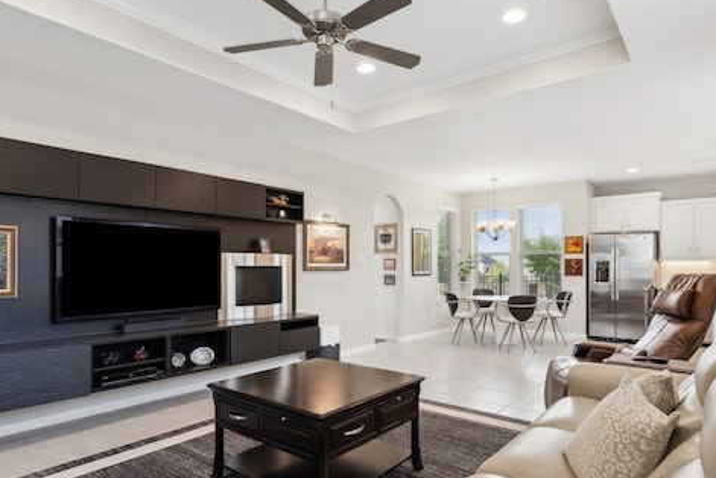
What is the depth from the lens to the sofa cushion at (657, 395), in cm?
170.2
